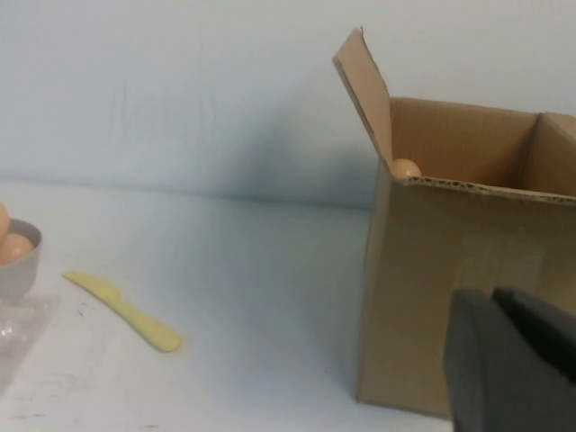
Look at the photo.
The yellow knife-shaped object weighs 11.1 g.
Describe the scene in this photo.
A tall, open cardboard box stands on the right of a white surface, with a rounded orange-brown object showing just inside its rim. A yellow knife-shaped object lies on the surface to the left, and a grey bowl holding brown egg-like objects is partly visible at the left edge. Dark, blurry shapes, probably part of the gripper, show in the lower right corner.

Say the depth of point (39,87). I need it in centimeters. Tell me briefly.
70 cm.

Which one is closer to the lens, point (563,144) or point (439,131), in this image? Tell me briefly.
Pretty sure it's point (563,144).

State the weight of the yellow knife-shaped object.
The yellow knife-shaped object weighs 11.1 g.

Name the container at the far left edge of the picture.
A grey bowl

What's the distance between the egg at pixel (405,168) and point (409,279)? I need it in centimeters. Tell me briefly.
It comes to 27 cm.

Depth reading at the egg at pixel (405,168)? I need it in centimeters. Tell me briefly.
About 59 cm.

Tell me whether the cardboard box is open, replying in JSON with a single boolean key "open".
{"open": true}

